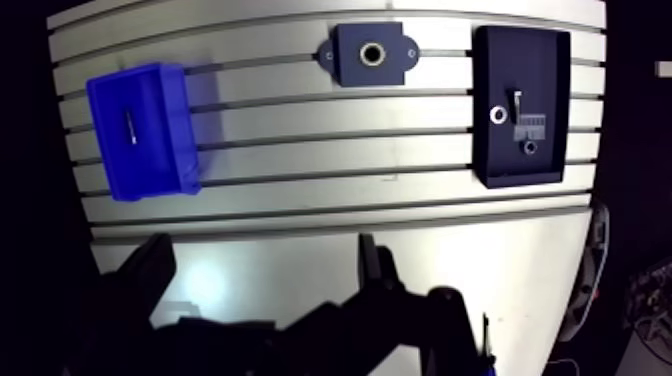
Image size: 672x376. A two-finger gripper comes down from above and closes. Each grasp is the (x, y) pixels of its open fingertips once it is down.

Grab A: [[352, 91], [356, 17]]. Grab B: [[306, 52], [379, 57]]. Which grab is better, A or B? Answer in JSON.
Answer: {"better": "A", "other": "finger_hits_object"}

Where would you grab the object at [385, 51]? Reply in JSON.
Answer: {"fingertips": [[359, 18], [362, 92]]}

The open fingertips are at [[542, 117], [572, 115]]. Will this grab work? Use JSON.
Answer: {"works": true}

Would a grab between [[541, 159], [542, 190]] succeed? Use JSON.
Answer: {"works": true}

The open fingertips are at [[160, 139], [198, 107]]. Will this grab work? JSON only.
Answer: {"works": true}

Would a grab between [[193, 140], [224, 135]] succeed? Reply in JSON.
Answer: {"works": false, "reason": "misses"}

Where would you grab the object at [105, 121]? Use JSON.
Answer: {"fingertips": [[164, 129], [193, 124]]}

